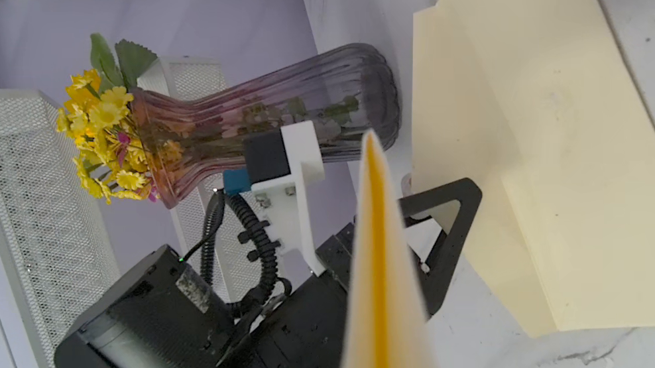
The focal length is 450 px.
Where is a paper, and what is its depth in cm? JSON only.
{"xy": [530, 113], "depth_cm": 25.6}
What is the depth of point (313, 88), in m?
0.399
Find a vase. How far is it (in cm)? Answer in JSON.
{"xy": [335, 90], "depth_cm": 40.1}
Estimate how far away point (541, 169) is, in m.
0.260
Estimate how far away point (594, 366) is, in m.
0.264
